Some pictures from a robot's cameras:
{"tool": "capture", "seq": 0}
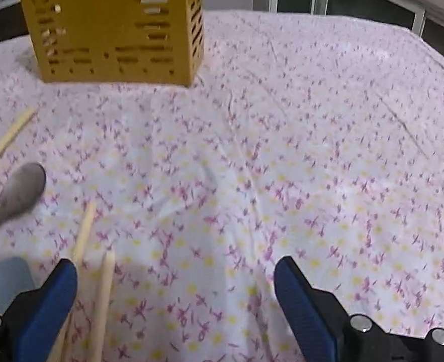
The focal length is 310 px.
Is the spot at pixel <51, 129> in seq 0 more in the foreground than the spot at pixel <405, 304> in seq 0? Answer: no
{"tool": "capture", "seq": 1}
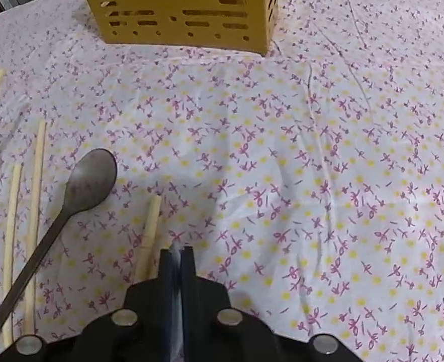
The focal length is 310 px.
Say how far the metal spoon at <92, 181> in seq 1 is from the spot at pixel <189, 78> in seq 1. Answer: around 10.1 centimetres
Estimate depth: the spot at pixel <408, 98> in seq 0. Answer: around 25.5 centimetres
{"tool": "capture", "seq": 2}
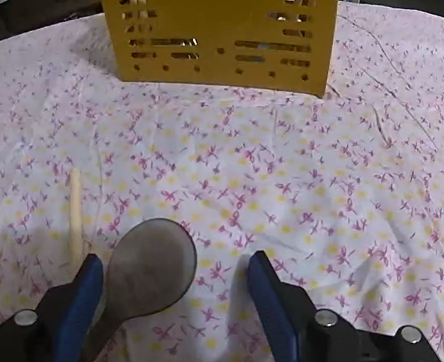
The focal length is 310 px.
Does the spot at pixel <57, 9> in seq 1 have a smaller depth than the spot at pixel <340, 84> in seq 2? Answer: no
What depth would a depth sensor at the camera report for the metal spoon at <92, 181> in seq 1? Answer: around 17.1 centimetres
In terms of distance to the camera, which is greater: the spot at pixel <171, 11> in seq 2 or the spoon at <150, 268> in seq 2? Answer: the spot at pixel <171, 11> in seq 2
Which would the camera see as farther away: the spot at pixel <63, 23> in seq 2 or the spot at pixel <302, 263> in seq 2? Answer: the spot at pixel <63, 23> in seq 2
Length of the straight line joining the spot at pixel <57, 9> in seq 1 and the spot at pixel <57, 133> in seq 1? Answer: around 23.2 centimetres
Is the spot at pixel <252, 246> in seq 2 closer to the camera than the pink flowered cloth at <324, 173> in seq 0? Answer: yes
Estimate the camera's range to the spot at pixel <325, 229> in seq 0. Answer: around 15.5 centimetres
